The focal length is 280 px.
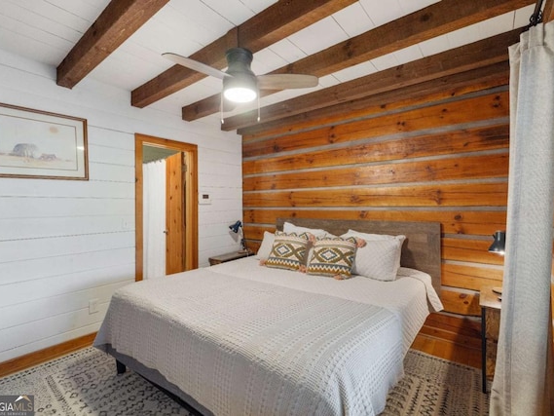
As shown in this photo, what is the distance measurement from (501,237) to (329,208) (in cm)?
173

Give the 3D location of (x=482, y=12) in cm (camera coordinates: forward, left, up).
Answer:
(153, -113, 107)

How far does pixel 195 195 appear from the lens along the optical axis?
12.1ft

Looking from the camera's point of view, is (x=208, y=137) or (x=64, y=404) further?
(x=208, y=137)

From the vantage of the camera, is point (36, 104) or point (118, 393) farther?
point (36, 104)

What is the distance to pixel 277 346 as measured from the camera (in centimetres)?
130

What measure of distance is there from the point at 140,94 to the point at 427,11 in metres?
2.55

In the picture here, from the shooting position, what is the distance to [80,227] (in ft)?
8.73

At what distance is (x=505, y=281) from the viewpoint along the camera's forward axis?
1417 mm

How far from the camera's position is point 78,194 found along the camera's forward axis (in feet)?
8.69

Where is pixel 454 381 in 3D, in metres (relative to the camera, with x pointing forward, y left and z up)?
(2.05, -1.30, -1.28)

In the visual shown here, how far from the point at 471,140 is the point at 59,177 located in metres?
3.64

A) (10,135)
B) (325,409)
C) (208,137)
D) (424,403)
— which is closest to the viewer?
(325,409)

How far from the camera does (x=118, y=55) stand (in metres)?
2.28

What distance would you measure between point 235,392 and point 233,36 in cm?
205

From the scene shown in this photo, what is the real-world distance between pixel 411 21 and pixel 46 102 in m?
2.91

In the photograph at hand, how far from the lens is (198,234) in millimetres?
3718

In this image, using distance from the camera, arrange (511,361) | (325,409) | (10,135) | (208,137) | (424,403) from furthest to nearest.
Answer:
(208,137) → (10,135) → (424,403) → (511,361) → (325,409)

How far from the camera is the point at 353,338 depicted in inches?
53.8

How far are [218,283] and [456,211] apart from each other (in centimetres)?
221

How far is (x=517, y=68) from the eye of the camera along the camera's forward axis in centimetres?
149

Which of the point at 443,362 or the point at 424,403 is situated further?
the point at 443,362

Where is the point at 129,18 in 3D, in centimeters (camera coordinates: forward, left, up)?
(162, 83, 107)
